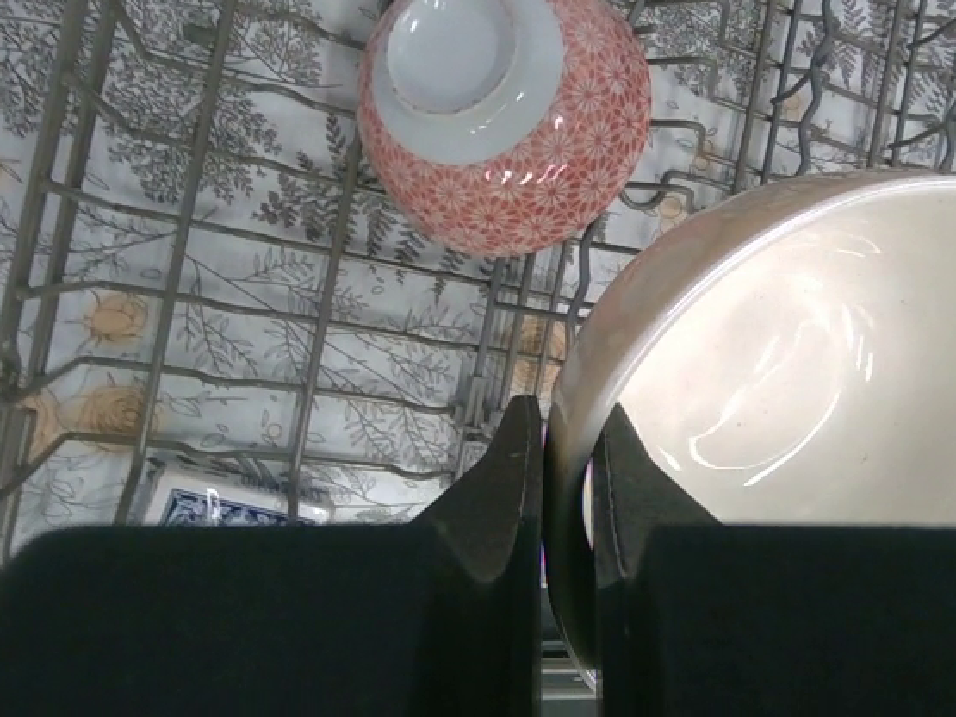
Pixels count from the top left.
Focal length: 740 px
Would the patterned bowl at (505,74) go between two walls 2 inches apart? -> no
Which is nearer to the camera, would you say: the patterned bowl at (505,74) or the cream bowl at (870,347)? -> It's the cream bowl.
